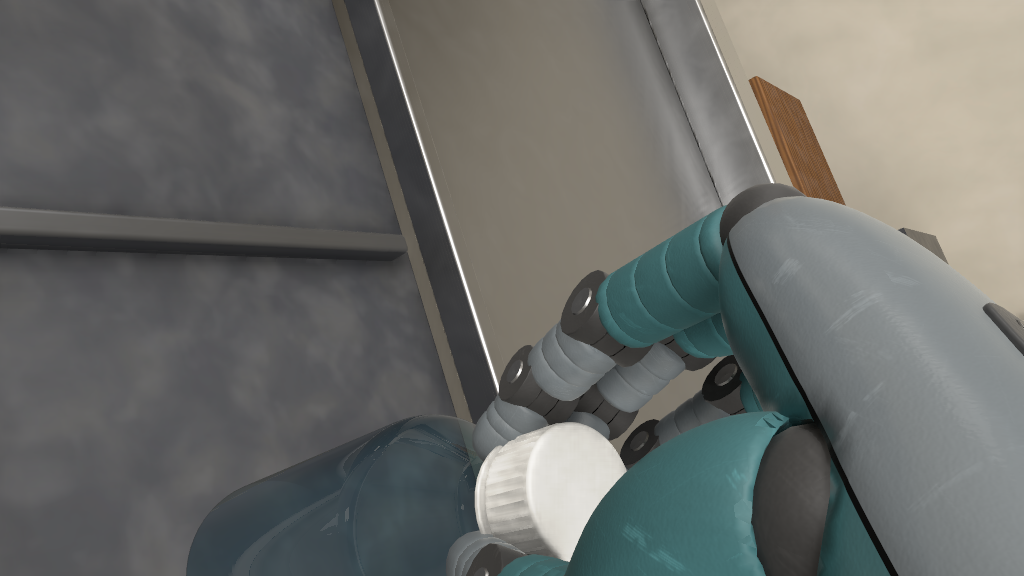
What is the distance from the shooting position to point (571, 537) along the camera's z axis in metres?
0.171

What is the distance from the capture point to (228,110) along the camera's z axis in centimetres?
55.4

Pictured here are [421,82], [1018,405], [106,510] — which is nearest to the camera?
[1018,405]

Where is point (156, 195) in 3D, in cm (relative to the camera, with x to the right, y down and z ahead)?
(-20.9, -5.4, 48.5)

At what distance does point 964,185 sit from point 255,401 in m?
2.697

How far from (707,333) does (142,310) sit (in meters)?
0.367

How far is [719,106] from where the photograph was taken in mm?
1261

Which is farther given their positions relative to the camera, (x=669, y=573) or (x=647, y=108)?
(x=647, y=108)

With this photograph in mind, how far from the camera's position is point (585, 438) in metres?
0.183

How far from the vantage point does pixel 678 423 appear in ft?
0.633

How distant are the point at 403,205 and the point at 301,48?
0.472ft

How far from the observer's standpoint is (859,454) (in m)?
0.087

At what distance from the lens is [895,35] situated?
2.747 m

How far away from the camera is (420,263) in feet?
2.183

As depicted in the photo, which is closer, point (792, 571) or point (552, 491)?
point (792, 571)

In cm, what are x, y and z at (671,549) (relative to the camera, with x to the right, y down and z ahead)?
(1.9, 3.1, 9.9)

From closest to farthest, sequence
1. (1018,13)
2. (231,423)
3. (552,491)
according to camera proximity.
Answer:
(552,491), (231,423), (1018,13)

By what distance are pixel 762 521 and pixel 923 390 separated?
2.3 cm

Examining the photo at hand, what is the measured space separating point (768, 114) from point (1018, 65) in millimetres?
907

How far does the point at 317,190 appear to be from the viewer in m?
0.589

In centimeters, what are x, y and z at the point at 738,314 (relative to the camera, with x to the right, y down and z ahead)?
(3.3, 0.4, 11.9)

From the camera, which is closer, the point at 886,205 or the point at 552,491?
the point at 552,491

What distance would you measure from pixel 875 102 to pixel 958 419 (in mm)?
3017
